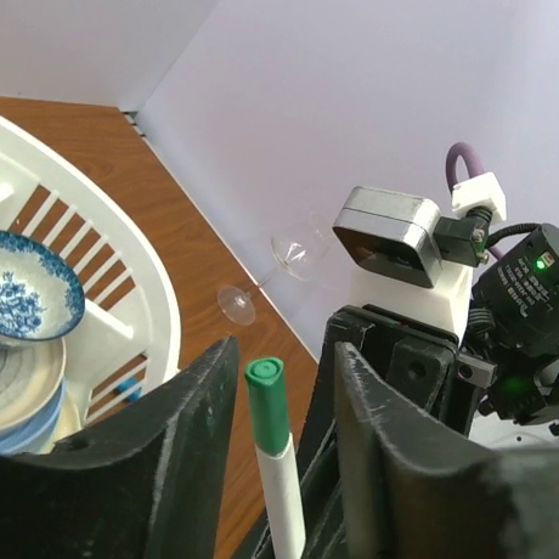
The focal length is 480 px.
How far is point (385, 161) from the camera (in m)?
0.814
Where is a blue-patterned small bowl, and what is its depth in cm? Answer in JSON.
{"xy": [12, 294], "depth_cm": 45.0}
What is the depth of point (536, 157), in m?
0.721
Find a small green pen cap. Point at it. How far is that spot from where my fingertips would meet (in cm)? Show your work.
Where the fingertips would meet: pixel (284, 349), depth ≈ 14.8 cm
Small green pen cap: pixel (271, 425), depth ≈ 14.4 cm
Ahead = object depth − fingertip depth = 14.4 − 14.8 = -0.4 cm
Right of the fingertips ≈ -0.4 cm
Down from the fingertips ≈ 2.3 cm
Total distance = √(ahead² + right² + down²) = √((-0.4)² + (-0.4)² + 2.3²) = 2.4 cm
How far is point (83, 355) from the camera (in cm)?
48.7
